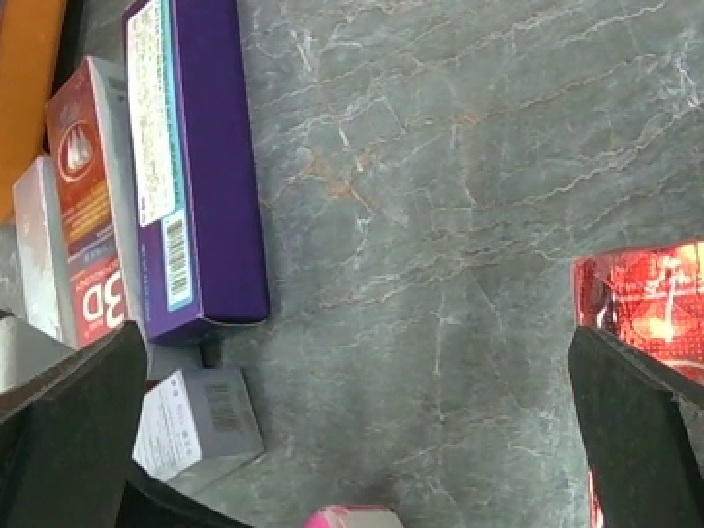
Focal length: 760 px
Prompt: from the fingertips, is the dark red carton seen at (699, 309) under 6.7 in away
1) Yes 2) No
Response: 1

